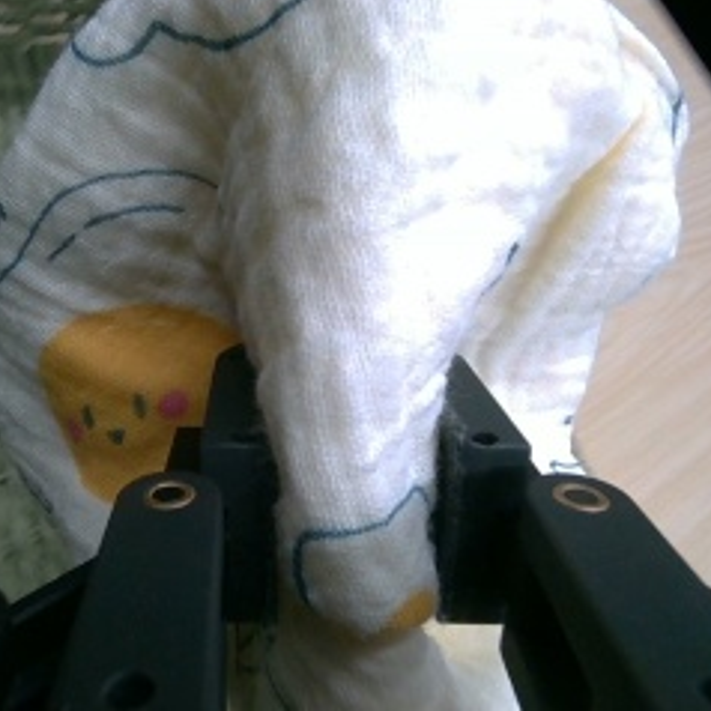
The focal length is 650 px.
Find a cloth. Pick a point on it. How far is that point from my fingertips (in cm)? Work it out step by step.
Where the fingertips would meet: pixel (333, 395), depth ≈ 11.4 cm
Cloth: pixel (345, 180), depth ≈ 7.4 cm
Ahead = object depth − fingertip depth = 7.4 − 11.4 = -4.0 cm
Right of the fingertips ≈ -0.2 cm
Down from the fingertips ≈ -2.7 cm
Distance = √(ahead² + right² + down²) = √((-4.0)² + (-0.2)² + (-2.7)²) = 4.8 cm
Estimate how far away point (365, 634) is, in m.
0.080
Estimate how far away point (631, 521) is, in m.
0.069
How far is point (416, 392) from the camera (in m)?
0.078
